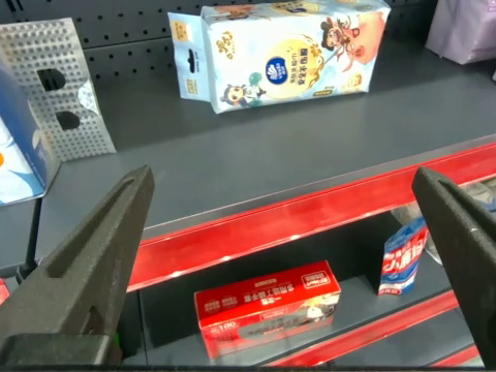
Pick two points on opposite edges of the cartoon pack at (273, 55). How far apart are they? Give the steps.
Actual size ~ 24.7 cm
Edges: (175, 61), (379, 49)
Size in the image = sqrt((379 - 175)**2 + (61 - 49)**2) = 204 px
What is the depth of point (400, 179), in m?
0.338
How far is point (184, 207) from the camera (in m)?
0.299
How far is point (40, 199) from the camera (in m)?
0.321
